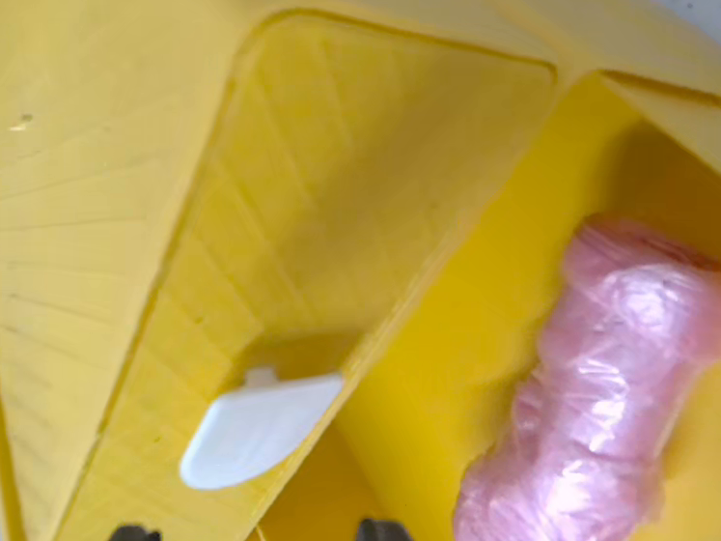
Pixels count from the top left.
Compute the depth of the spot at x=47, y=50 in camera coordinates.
0.148 meters

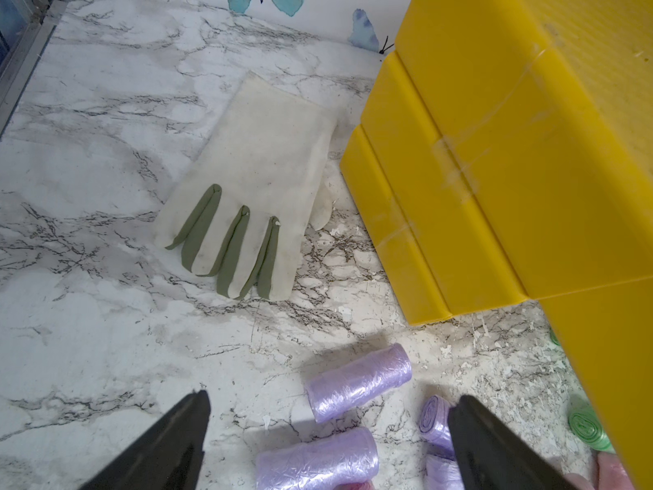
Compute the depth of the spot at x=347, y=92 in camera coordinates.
0.406 meters

